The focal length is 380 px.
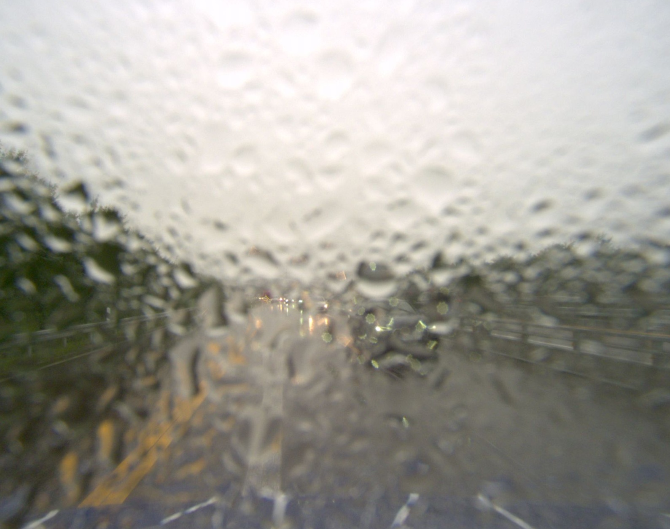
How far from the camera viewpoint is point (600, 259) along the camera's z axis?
5226 cm

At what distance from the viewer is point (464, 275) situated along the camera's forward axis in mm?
82410

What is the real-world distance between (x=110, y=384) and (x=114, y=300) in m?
19.9

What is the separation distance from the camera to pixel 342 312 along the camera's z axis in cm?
3380

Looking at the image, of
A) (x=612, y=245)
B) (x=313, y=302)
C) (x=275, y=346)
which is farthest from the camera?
(x=612, y=245)

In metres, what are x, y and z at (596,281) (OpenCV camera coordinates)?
(30.52, 2.37, 50.52)

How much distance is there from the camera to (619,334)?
14317 mm

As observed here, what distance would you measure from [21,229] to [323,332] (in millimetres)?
12713

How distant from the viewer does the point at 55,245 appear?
54.8ft

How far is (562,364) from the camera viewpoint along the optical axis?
24.9 ft

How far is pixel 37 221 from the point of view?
15.4 m

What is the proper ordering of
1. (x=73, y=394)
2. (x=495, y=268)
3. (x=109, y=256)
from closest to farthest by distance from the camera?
(x=73, y=394)
(x=109, y=256)
(x=495, y=268)

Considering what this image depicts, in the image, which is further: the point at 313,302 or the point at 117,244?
the point at 313,302

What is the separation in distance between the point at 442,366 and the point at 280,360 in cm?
401

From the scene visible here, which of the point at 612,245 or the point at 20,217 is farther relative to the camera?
the point at 612,245

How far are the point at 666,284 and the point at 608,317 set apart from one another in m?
33.6

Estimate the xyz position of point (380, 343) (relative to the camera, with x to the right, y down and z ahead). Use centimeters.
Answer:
(111, 213, 1031)

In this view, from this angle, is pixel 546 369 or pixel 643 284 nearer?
pixel 546 369

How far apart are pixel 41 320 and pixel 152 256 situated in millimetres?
20487

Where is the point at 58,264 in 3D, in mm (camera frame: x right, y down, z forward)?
(-14264, -50, 18011)

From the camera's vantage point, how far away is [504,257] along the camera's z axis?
71.2m

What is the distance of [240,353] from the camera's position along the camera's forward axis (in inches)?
439

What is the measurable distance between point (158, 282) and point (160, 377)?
1363 inches
